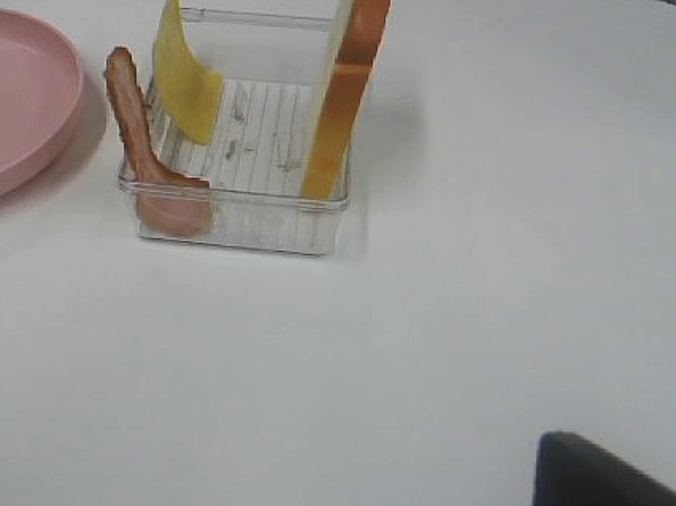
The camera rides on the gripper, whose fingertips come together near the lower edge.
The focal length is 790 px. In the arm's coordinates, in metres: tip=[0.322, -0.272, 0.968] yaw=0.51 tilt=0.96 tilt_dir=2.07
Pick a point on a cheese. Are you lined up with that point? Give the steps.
Cheese: at (359, 24)
Spot straight below the gripper: below the picture
Offset right in the picture ≈ 0.067 m
Offset up in the picture ≈ 0.306 m
Picture right, in the arm's axes = (cos(yaw), sin(yaw)) = (cos(0.51), sin(0.51)) = (0.873, 0.488)
Picture up, in the arm's axes = (-sin(yaw), cos(yaw)) = (-0.488, 0.873)
Move = offset right * picture right + offset up * picture up = 0.067 * (0.873, 0.488) + 0.306 * (-0.488, 0.873) = (-0.091, 0.300) m
New position = tip + move = (0.322, -0.272) + (-0.091, 0.300) = (0.231, 0.028) m
Distance to move = sqrt((-0.091)^2 + 0.300^2) = 0.313 m
Lined up (within 0.02 m)? 0.313 >= 0.02, so no
